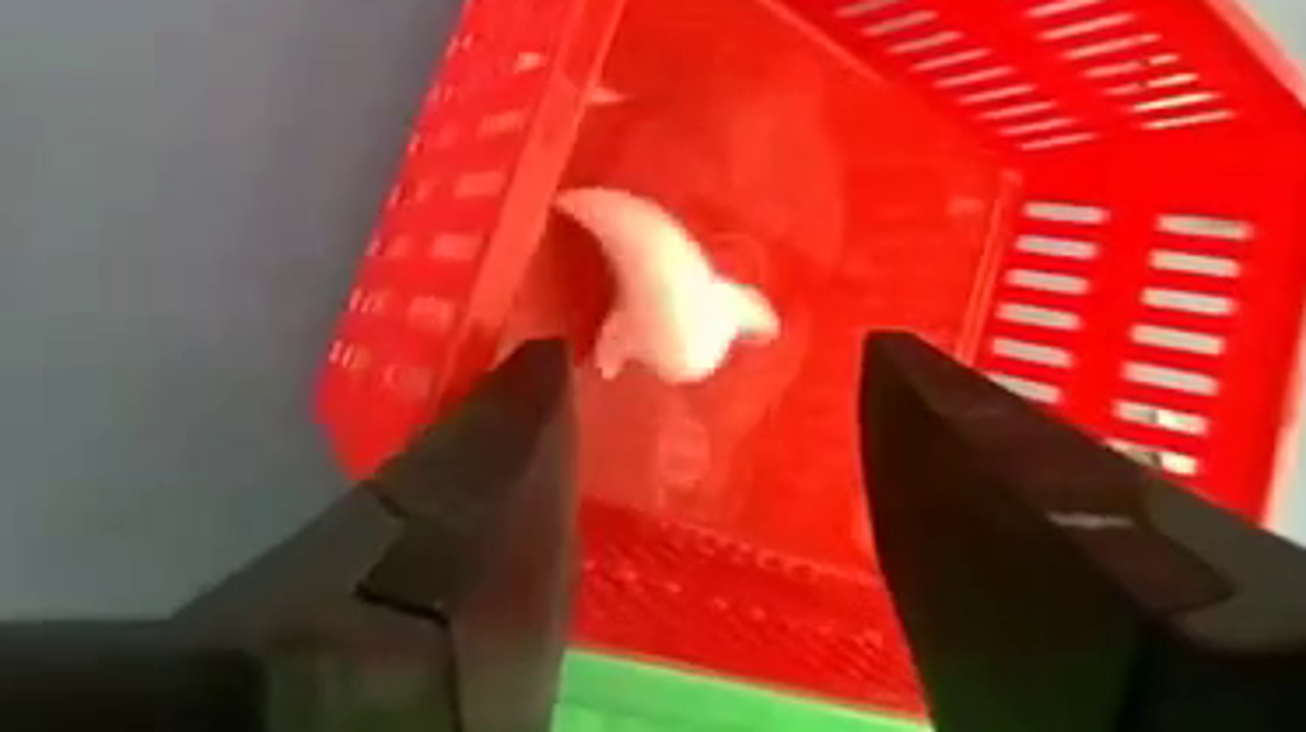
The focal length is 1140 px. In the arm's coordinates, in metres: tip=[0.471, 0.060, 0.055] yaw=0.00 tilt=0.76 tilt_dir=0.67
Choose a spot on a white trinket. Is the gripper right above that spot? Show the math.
White trinket: at (660, 299)
Going straight down, the gripper lands at: (424, 375)
Gap right in the picture ~ 0.029 m
Gap up in the picture ~ 0.010 m
Picture right, in the arm's axes = (cos(yaw), sin(yaw)) = (cos(0.00), sin(0.00)) = (1.000, 0.000)
Picture up, in the arm's axes = (-sin(yaw), cos(yaw)) = (0.000, 1.000)
Move = gap right * picture right + gap up * picture up = 0.029 * (1.000, 0.000) + 0.010 * (0.000, 1.000) = (0.029, 0.010) m
Goal = tip + move = (0.471, 0.060) + (0.029, 0.010) = (0.500, 0.070) m
Length of the move = sqrt(0.029**2 + 0.010**2) = 0.031 m
Lined up (within 0.02 m)? 0.031 >= 0.02, so no
